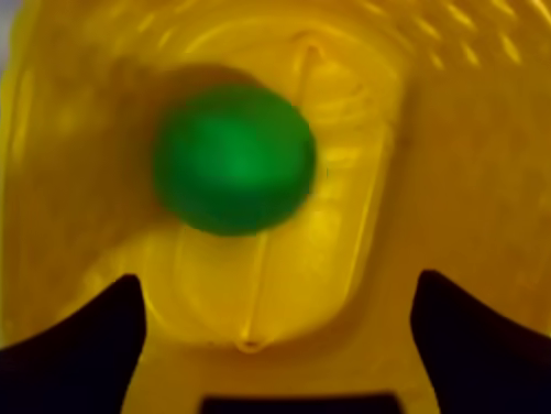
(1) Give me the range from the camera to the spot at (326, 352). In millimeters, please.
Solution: Depth: 234 millimeters.
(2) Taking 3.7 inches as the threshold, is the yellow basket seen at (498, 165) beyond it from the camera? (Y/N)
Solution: Y
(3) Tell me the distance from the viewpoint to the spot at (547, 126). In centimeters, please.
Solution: I'd estimate 13.4 centimeters.
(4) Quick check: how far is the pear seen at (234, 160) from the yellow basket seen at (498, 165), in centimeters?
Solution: Best guess: 10.7 centimeters.
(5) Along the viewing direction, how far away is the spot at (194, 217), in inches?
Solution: 6.5 inches, roughly.
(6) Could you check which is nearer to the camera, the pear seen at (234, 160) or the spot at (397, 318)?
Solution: Should be the pear seen at (234, 160).
